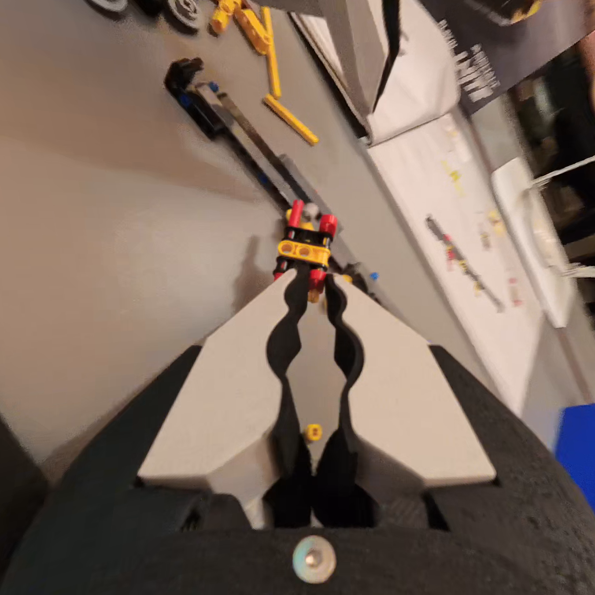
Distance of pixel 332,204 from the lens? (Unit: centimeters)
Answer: 22.7cm
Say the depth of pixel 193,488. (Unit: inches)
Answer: 2.5in
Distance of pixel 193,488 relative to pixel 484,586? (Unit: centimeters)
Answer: 4.8cm
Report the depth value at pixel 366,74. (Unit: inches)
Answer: 6.0in
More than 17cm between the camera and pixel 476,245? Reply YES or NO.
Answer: YES
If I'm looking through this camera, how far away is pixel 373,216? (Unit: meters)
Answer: 0.253m
